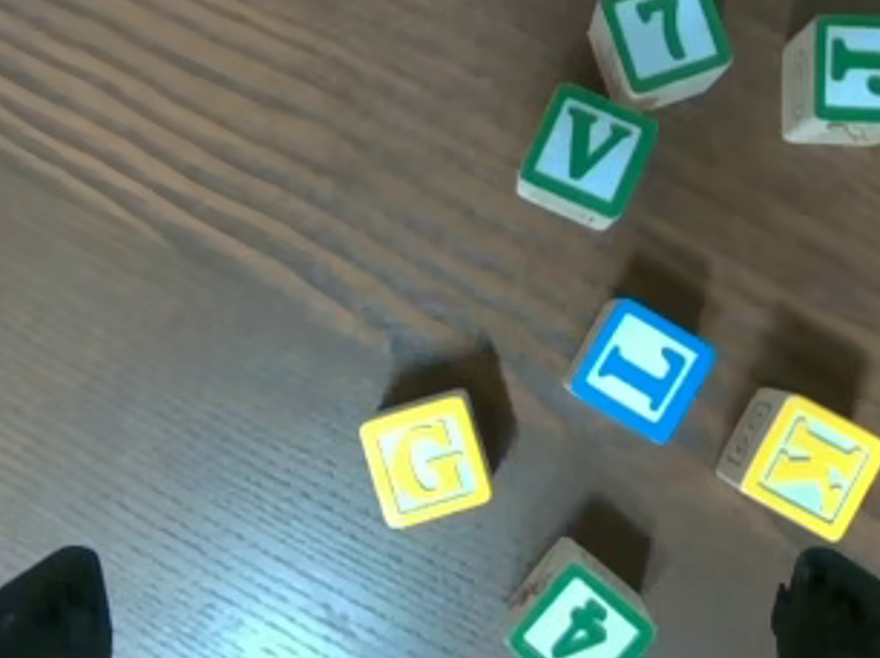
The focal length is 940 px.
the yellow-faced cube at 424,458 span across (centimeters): 3.1
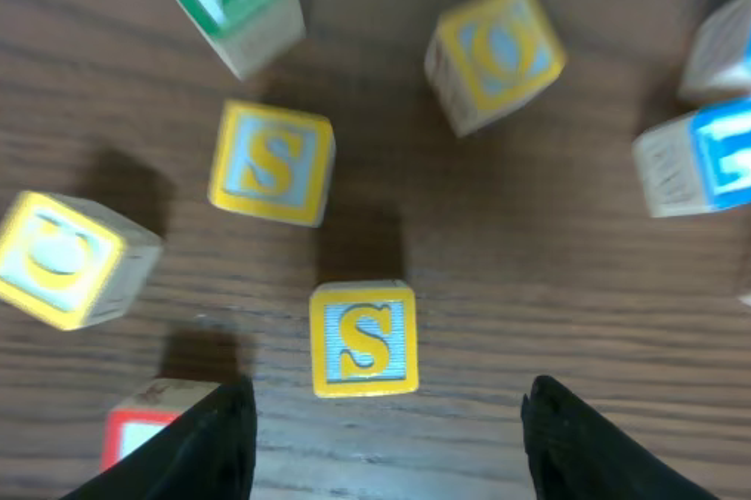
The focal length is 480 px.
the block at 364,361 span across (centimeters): 3.0
